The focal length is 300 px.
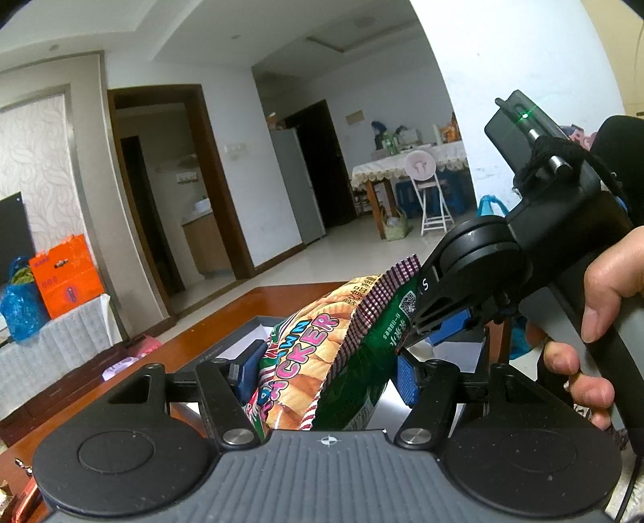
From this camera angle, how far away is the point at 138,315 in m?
2.11

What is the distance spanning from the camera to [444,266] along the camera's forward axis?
14.3 cm

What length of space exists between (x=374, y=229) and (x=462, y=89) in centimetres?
264.3

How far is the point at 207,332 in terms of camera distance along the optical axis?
0.55 metres

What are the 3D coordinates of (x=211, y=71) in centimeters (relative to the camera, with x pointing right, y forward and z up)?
(-132.8, 271.6, 234.1)

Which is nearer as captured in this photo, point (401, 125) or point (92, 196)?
point (92, 196)

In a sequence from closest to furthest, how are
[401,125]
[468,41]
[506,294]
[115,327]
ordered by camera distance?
[506,294]
[468,41]
[115,327]
[401,125]

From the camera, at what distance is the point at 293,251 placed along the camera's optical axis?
145.42 inches

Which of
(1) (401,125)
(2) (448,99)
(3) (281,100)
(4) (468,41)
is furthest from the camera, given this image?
(3) (281,100)

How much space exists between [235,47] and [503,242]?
145.03 inches

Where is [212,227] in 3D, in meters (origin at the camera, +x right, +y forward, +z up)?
(-1.397, 3.471, 0.566)

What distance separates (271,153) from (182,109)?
1.82m

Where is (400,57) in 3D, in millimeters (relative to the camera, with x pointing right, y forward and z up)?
(1135, 3657, 3317)

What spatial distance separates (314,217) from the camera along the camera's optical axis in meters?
4.06

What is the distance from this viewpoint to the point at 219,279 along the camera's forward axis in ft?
11.96

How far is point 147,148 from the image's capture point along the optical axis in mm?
3352

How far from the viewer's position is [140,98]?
7.073 feet

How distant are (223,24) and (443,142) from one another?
2.53 m

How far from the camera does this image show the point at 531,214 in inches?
4.52

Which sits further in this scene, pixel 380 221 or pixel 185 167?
pixel 185 167

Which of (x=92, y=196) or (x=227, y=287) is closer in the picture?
(x=92, y=196)

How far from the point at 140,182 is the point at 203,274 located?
1.57 m

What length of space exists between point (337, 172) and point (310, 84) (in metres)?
1.73
